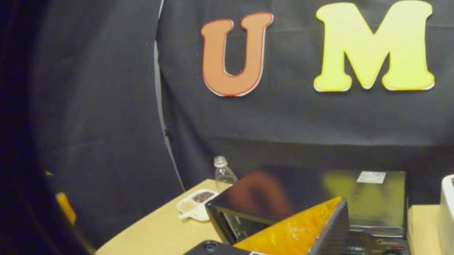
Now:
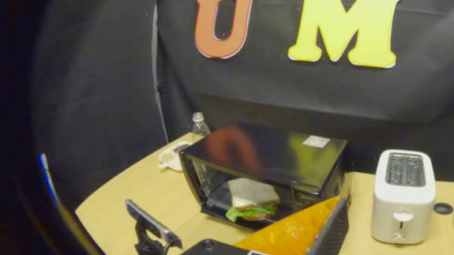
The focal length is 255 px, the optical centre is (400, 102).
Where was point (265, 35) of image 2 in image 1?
[285, 66]
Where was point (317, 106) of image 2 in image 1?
[353, 138]
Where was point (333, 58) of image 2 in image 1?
[366, 85]
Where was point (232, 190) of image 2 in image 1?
hidden
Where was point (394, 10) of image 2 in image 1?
[425, 27]
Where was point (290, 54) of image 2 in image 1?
[317, 85]
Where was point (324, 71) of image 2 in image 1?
[356, 100]
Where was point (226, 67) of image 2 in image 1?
[243, 105]
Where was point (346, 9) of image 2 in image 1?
[372, 30]
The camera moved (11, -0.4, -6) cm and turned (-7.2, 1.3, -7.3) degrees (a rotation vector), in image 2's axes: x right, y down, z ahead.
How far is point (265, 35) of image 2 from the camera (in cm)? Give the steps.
Match in image 1: (285, 66)
Lens distortion: too large to triangulate
Depth by eye: about 75.3 cm
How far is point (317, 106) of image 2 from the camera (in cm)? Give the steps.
Match in image 1: (353, 138)
Lens distortion: too large to triangulate
Depth by eye: about 80.3 cm
